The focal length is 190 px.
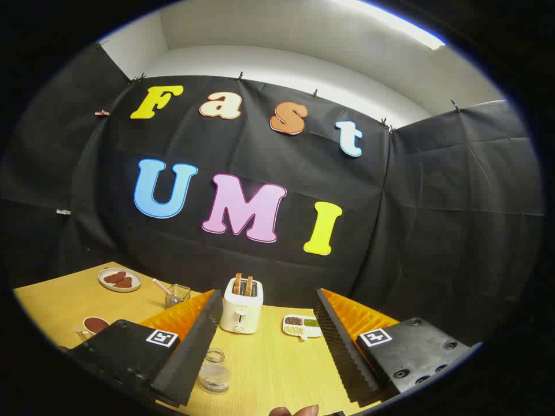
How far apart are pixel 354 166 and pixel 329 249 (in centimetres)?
51.8

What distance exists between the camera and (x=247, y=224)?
0.818 metres

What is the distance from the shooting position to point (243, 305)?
462 millimetres

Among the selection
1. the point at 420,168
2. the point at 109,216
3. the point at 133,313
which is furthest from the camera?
the point at 420,168

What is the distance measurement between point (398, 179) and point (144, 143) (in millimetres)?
1393

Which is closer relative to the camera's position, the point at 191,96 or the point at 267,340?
the point at 267,340

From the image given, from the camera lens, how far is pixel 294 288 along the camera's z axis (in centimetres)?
84.3

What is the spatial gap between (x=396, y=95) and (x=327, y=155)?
1168 millimetres

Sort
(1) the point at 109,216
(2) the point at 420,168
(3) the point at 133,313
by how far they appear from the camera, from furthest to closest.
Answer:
(2) the point at 420,168, (1) the point at 109,216, (3) the point at 133,313

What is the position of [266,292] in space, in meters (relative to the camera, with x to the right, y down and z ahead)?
(-0.051, 0.460, 0.816)

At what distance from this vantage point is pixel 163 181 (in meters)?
0.764

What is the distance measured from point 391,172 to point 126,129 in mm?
1565

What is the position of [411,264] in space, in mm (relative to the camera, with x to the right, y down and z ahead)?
(647, 299, 702)

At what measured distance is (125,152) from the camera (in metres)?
0.729

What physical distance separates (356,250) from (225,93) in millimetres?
1203

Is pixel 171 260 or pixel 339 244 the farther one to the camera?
pixel 339 244

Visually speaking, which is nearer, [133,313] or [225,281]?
[133,313]

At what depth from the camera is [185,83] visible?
2.632 feet

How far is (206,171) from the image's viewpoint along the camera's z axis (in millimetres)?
802

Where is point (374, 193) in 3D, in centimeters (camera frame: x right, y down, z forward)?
(53.5, -9.4, 95.2)

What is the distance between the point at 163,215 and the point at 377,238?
3.544 feet

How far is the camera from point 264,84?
2.888 feet

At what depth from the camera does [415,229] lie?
748 millimetres
